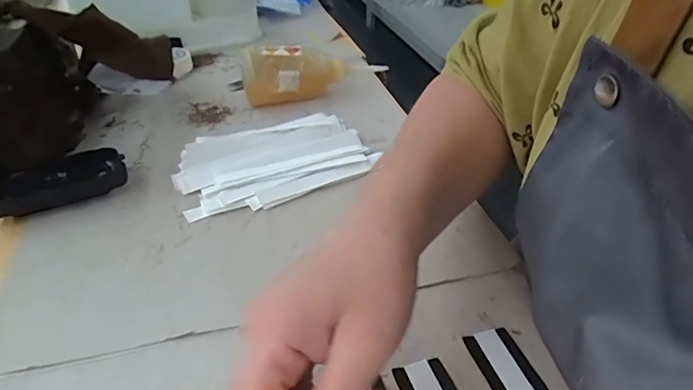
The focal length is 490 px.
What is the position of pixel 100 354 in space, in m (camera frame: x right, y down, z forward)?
(-0.152, 0.099, 0.308)

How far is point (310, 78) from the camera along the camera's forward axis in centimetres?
58.9

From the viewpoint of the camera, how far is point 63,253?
378mm

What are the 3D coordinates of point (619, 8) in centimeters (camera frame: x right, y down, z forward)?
(12.9, -8.8, 23.2)

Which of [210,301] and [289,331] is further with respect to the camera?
[210,301]

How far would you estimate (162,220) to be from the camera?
1.382ft

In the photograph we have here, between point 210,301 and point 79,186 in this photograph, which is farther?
point 79,186

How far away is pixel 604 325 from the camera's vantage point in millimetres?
217

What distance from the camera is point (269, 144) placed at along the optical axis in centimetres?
48.3

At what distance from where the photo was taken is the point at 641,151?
20.2cm

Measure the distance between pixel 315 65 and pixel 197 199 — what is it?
0.24 metres

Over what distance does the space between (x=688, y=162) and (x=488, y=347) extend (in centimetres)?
18.4

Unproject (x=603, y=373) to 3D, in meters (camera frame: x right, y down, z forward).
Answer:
(0.107, 0.074, 0.201)

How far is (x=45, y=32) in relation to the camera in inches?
19.57

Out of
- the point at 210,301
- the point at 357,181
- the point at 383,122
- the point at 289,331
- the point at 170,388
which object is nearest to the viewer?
the point at 289,331

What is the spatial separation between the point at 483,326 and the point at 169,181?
306mm

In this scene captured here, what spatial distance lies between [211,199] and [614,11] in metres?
0.33

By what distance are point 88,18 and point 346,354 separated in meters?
0.47

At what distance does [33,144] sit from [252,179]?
0.636 ft

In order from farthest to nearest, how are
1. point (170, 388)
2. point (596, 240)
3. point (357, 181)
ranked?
point (357, 181) → point (170, 388) → point (596, 240)

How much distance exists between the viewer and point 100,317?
0.33 meters

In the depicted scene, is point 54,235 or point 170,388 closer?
point 170,388

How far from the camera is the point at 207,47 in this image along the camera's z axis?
0.74 metres
